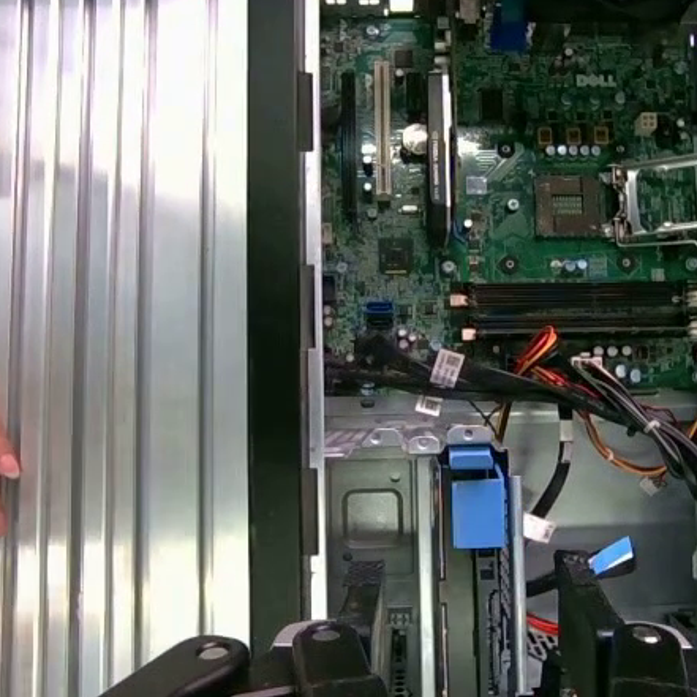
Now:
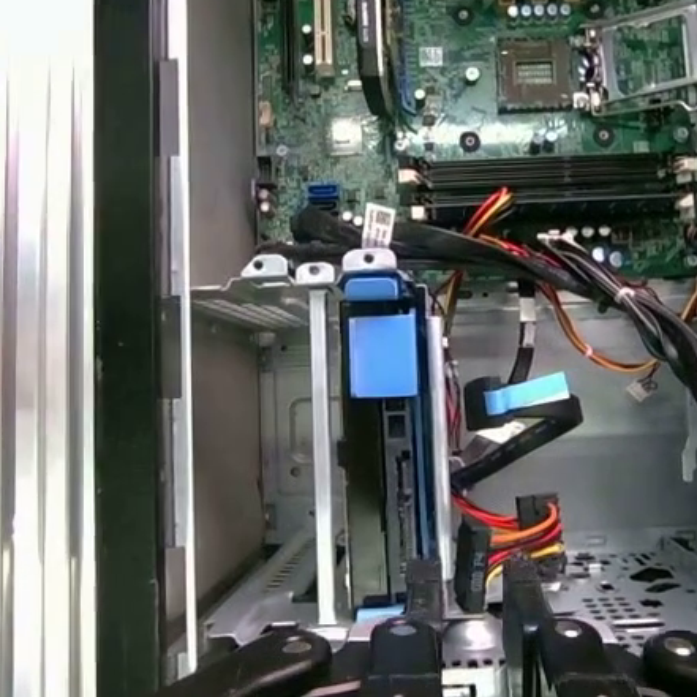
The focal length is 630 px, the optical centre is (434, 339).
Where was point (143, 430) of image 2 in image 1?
[290, 586]
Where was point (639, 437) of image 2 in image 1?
[649, 525]
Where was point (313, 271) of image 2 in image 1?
[422, 442]
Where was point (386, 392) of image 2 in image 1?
[481, 545]
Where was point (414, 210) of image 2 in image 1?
[465, 332]
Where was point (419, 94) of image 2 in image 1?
[467, 223]
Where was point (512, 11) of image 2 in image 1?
[550, 150]
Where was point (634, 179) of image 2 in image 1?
[652, 303]
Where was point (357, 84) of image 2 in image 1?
[411, 209]
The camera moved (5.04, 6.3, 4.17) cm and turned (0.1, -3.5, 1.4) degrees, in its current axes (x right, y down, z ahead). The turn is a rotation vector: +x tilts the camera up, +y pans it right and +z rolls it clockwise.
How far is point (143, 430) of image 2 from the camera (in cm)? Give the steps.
In image 1: (290, 586)
Lens distortion: small
With the camera's turn undone = (290, 586) rotated by (-0.1, 3.5, -1.4) degrees = (336, 587)
Disparity in x = 336 - 143 = 193 px
Pixels from centre = 336 - 434 = -98 px
Depth = (focal length × move right - pixels from centre × move ahead) / disparity = (630 × 5.04 - (-98) × 4.17) / 193 = (3175.2 - (-408.66)) / 193 = 3583.86 / 193 = 18.6 cm
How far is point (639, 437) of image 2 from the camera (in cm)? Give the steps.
In image 1: (649, 525)
Lens distortion: small
With the camera's turn undone = (649, 525) rotated by (-0.1, 3.5, -1.4) degrees = (698, 525)
Disparity in y = 525 - 437 = 88 px
Pixels from centre = 525 - 339 = 186 px
Depth = (focal length × move down - pixels from centre × move ahead) / disparity = (630 × 6.3 - 186 × 4.17) / 88 = (3969 - 775.62) / 88 = 3193.38 / 88 = 36.3 cm
